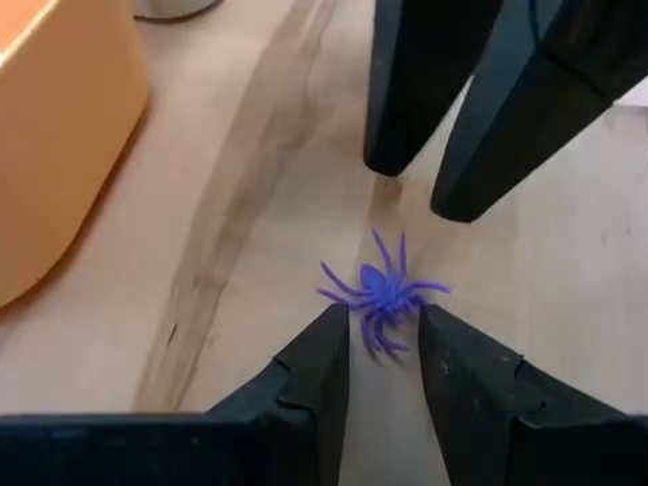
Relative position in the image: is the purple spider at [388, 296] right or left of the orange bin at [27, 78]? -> right
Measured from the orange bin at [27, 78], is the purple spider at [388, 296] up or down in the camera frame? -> down
